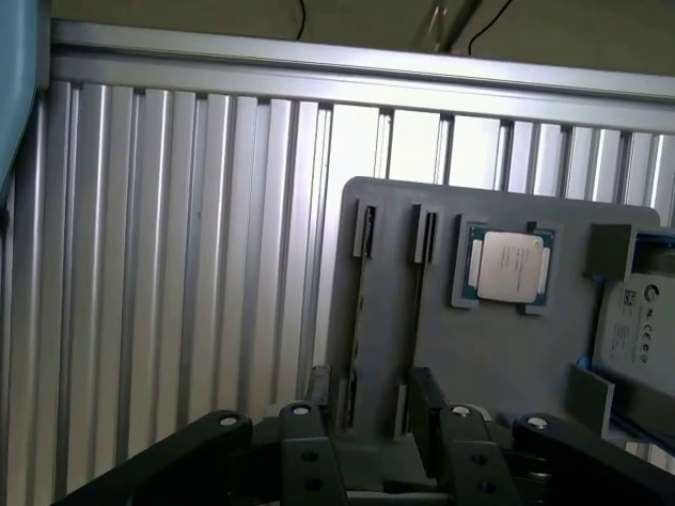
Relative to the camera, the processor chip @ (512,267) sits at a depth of 10.1 inches.
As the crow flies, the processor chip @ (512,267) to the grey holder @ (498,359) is 2.5 inches.
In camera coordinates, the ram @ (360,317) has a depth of 10.7 inches.
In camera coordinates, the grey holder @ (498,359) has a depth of 10.7 inches.
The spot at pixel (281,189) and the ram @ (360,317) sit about 3.8 inches from each other.
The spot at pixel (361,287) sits 10.5 inches from the camera.
